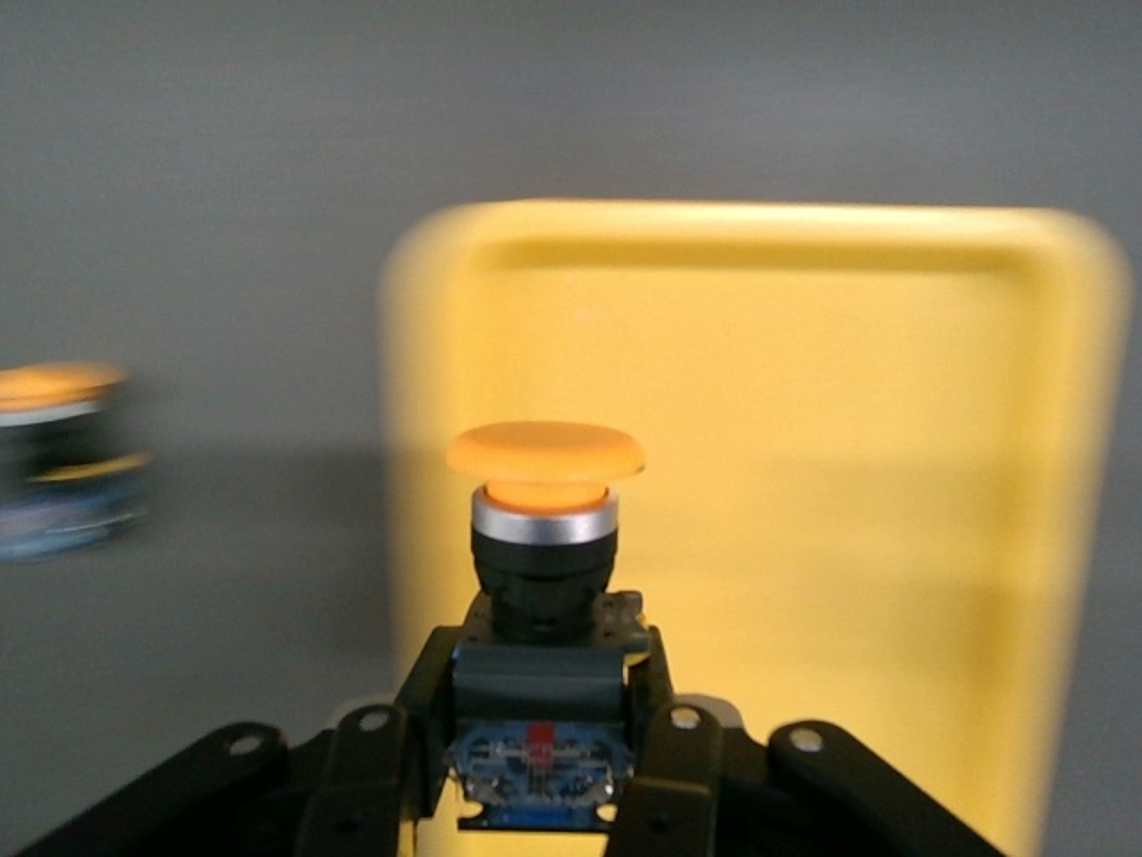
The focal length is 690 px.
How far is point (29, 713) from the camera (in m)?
0.337
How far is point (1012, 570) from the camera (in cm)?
29.3
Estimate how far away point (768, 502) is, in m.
0.309
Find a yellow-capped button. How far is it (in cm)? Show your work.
Pixel: (545, 468)
Endpoints: (455, 467), (641, 467)
Span in the image = 641 - 455 = 186 px
Real span ≈ 3.7 cm
Distance = focal length × real span / span in the image = 690 × 3.7 / 186 = 13.7 cm
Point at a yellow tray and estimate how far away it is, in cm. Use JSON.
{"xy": [862, 393], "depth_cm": 29.9}
